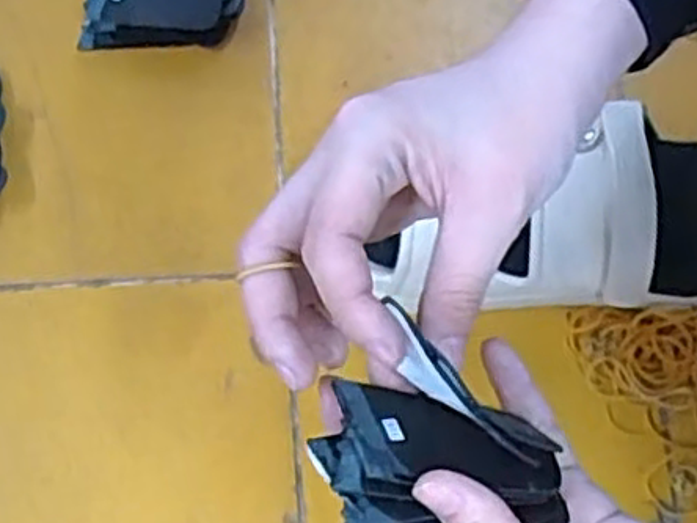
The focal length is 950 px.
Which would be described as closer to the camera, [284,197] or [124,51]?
[284,197]

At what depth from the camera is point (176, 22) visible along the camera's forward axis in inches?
21.24

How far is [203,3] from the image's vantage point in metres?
0.540

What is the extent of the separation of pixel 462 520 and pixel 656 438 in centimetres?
28.8

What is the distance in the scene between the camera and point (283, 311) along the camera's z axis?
29.6cm

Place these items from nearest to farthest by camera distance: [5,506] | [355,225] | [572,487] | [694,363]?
[355,225] → [572,487] → [5,506] → [694,363]

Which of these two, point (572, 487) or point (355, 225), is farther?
point (572, 487)

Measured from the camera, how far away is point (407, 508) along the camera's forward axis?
11.34 inches

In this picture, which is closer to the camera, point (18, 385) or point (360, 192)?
point (360, 192)

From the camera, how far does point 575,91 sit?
0.309 metres

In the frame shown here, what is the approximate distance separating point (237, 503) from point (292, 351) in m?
0.236

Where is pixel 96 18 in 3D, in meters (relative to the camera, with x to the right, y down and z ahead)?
(-0.143, -0.138, 0.538)

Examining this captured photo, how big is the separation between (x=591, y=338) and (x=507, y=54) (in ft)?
0.848

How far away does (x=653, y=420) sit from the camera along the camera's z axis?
537 mm

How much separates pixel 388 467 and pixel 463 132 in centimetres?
10.3

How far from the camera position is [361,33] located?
581 mm

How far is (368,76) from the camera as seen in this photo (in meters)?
0.579

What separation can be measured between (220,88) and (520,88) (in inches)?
11.59

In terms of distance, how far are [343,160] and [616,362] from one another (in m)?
0.302

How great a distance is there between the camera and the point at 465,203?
29.6 cm

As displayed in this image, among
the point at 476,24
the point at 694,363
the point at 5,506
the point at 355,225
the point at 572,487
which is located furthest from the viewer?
the point at 476,24

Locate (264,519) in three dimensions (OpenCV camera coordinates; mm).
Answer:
(-44, 137, 498)

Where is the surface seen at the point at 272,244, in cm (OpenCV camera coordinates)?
(-2.4, -0.5, 30.1)
